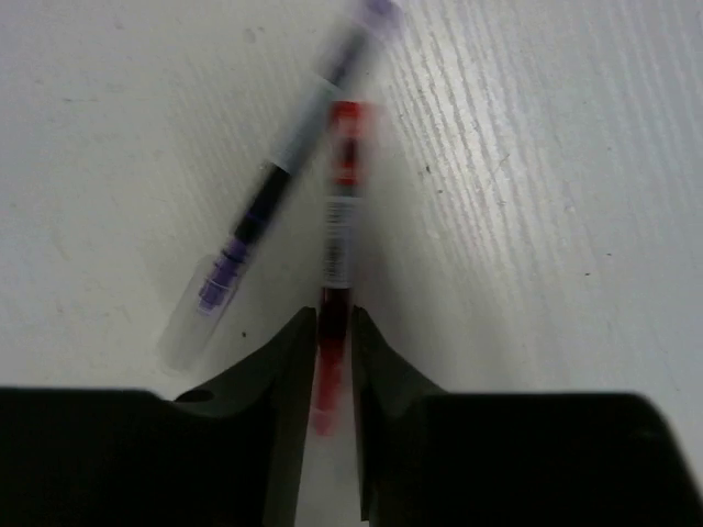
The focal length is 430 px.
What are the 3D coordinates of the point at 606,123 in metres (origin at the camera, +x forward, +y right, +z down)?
(0.131, 0.078, -0.045)

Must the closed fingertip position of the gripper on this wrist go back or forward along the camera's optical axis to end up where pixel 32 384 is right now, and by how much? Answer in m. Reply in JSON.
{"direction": "forward", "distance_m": 0.020}

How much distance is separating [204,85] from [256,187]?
3.7cm

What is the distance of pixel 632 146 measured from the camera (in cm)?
13.1

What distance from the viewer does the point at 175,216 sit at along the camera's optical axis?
149mm

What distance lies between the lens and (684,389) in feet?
0.48

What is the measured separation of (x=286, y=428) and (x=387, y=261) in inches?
3.02

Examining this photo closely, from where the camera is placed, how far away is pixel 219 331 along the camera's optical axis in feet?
0.51

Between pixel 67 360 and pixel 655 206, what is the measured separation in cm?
21.6

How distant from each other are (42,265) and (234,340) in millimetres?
77

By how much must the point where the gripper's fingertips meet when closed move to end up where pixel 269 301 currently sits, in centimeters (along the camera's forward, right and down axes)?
(0.3, -2.3, -0.5)

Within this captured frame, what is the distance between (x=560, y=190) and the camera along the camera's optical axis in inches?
5.35

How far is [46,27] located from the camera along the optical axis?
141 mm

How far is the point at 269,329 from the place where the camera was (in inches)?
6.09

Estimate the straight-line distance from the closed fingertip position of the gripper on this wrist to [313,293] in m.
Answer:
0.01

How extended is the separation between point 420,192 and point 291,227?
1.75 inches

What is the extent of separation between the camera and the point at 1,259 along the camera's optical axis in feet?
0.52

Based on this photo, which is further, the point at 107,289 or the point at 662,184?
the point at 107,289

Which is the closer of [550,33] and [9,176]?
[550,33]

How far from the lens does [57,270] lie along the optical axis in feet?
0.52

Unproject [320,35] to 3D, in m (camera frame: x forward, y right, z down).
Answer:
(0.133, -0.010, -0.073)

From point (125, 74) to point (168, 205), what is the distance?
0.147 ft

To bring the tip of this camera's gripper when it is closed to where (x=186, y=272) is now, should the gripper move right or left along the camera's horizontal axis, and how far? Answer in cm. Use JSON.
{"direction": "left", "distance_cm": 5.3}

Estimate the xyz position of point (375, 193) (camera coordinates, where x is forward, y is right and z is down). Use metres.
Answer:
(0.142, 0.008, -0.025)

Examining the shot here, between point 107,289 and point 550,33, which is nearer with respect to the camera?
point 550,33
